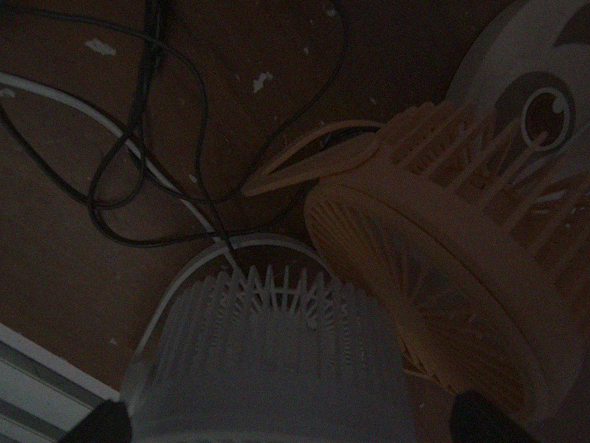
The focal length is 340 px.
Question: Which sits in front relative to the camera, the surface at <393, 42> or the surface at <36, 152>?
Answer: The surface at <36, 152>

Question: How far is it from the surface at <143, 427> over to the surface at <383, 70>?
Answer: Roughly 22.0 cm

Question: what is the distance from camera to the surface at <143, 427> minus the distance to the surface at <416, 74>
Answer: Roughly -11.6 cm

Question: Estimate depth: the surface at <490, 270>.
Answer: Roughly 11.1 cm

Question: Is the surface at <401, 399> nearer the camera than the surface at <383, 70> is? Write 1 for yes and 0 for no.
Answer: 1

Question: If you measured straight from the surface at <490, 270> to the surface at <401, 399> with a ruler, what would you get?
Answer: Roughly 6.0 cm

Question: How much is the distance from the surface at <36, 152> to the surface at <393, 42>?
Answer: Roughly 21.7 cm

